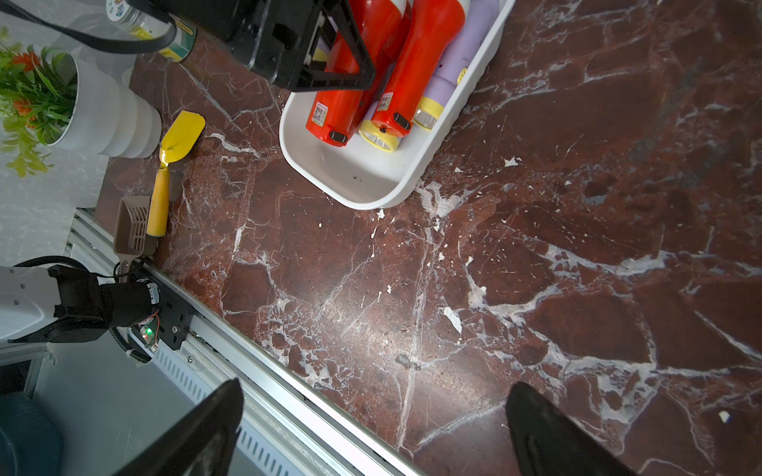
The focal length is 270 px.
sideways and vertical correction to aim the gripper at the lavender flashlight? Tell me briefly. 7.8 cm to the right and 11.7 cm up, roughly.
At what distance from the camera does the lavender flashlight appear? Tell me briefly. Somewhere near 25.3 cm.
